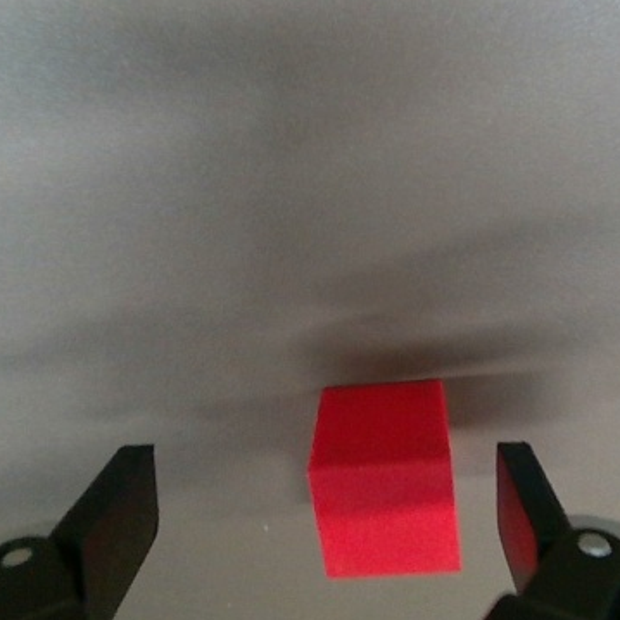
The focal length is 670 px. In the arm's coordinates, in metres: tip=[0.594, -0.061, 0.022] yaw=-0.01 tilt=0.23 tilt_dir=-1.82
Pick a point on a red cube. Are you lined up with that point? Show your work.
Red cube: at (379, 465)
Spot straight below the gripper: (327, 455)
Error right in the image ≈ 0.013 m
Error up in the image ≈ 0.000 m
Image right, in the arm's axes = (cos(yaw), sin(yaw)) = (cos(-0.01), sin(-0.01)) = (1.000, -0.010)
Image up, in the arm's axes = (-sin(yaw), cos(yaw)) = (0.010, 1.000)
Move = error right * image right + error up * image up = 0.013 * (1.000, -0.010) + 0.000 * (0.010, 1.000) = (0.013, 0.000) m
Target = tip + move = (0.594, -0.061) + (0.013, 0.000) = (0.607, -0.061) m
Distance to move = sqrt(0.013^2 + 0.000^2) = 0.013 m
Lined up (within 0.02 m)? 0.013 < 0.02, so yes
